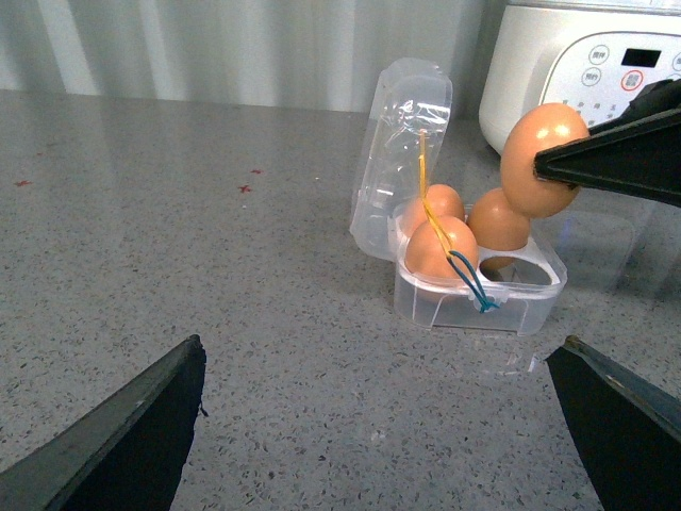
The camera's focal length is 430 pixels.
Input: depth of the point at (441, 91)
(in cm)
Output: 21.1 cm
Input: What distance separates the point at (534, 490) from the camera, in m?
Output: 0.174 m
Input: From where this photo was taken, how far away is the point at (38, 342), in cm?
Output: 23.1 cm
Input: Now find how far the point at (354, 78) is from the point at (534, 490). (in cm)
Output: 65.3 cm
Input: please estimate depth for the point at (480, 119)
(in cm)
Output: 55.5 cm
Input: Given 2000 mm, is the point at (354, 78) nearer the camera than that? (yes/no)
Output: yes
